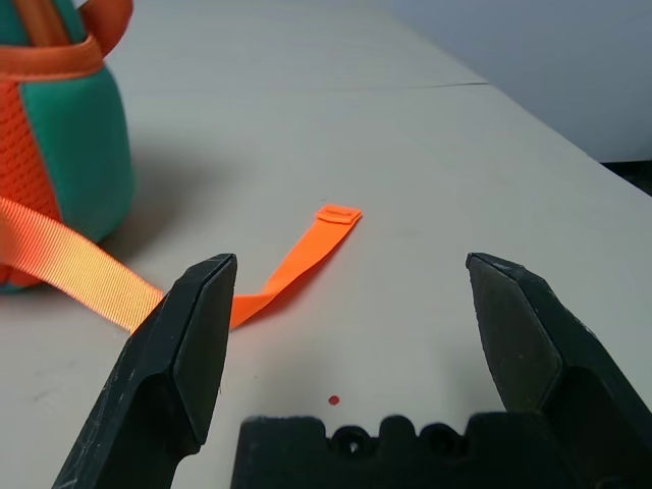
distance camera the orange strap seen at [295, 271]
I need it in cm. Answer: ~22.2cm
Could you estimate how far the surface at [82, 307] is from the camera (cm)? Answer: ~20.2cm
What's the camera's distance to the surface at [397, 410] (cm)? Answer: ~16.5cm
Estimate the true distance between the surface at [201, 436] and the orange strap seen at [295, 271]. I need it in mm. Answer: ~138mm
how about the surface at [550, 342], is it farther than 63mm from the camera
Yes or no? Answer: yes
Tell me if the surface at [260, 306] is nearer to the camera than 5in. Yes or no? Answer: no
